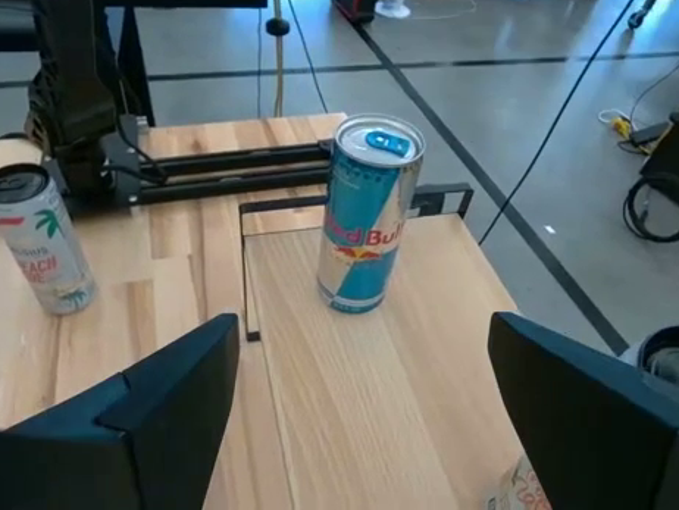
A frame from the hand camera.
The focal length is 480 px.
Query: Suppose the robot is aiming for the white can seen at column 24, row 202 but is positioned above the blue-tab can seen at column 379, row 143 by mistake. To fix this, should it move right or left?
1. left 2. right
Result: 1
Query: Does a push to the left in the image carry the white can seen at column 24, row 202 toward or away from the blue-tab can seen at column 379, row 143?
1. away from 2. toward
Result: 1
